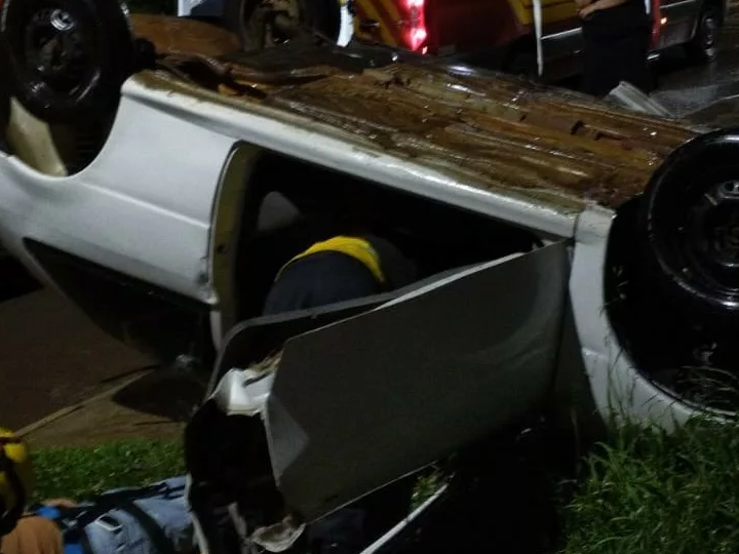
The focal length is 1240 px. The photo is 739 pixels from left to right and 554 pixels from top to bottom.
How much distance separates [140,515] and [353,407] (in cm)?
111

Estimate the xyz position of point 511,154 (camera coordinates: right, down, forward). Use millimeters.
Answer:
(416, -359, 3610)

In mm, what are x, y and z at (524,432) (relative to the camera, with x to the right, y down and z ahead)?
(431, 430, 3465)

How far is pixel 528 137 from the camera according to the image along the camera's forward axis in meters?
3.79

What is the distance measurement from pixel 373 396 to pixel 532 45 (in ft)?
25.0

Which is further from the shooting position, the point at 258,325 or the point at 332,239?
the point at 332,239

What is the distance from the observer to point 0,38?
4092 millimetres

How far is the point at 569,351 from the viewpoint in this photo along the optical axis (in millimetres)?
3325

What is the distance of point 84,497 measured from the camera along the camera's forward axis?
416cm

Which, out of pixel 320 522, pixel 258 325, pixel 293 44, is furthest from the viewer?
pixel 293 44

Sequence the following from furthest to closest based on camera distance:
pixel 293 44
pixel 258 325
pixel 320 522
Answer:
pixel 293 44 → pixel 320 522 → pixel 258 325

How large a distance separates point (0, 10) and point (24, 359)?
85.9 inches

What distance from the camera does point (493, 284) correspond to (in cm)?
307

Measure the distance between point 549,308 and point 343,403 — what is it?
0.73 metres

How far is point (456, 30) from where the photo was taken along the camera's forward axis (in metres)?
8.87

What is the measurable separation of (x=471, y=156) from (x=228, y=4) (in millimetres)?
2198

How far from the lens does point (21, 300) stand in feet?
22.0

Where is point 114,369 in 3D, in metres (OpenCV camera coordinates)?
(-1.15, 0.42, 5.60)

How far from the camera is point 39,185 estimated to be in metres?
4.16

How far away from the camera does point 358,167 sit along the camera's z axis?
3.44 m

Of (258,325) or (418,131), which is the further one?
(418,131)

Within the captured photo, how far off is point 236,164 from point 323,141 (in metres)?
0.34

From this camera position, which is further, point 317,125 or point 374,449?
point 317,125
